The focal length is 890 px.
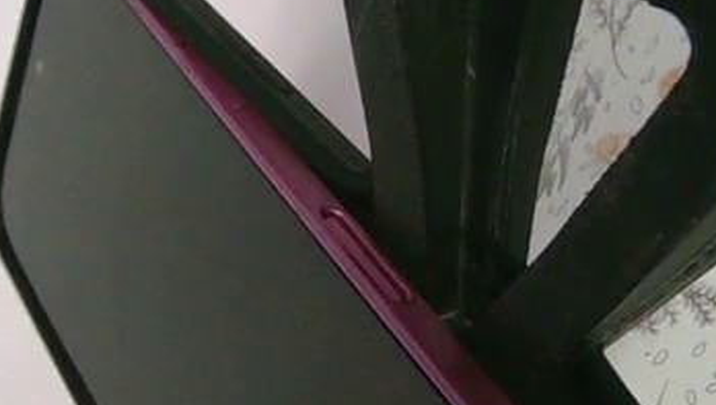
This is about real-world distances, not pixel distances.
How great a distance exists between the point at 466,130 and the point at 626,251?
29 mm

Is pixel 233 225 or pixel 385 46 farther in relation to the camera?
pixel 233 225

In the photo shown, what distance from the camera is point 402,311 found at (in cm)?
10.8

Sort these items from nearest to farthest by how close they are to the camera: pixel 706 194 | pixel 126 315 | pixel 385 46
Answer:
pixel 706 194 → pixel 385 46 → pixel 126 315

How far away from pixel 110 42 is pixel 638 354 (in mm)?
248

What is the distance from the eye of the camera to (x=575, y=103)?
422 mm

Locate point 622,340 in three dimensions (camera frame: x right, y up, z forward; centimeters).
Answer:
(10.1, -5.3, 33.8)

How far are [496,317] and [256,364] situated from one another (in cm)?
4.0

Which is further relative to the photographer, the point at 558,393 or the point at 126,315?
the point at 126,315

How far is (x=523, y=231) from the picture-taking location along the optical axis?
0.12m

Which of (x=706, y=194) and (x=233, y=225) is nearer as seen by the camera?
(x=706, y=194)

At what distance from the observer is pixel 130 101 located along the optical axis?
14.5 centimetres

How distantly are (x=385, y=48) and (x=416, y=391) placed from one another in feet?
0.13

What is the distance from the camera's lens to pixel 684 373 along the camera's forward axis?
1.027 feet

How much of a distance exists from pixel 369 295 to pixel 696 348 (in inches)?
9.44

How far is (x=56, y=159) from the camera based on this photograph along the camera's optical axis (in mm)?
165

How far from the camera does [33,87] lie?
16.8 cm

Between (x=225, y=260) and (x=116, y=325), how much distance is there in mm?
36

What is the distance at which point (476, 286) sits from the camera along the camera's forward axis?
0.11 m

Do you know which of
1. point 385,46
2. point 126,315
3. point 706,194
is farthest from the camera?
point 126,315

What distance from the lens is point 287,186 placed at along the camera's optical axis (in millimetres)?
119

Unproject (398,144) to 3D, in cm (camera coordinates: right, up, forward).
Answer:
(0.5, 0.7, 10.8)

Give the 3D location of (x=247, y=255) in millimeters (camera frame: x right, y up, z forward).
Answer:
(-16, -8, 127)
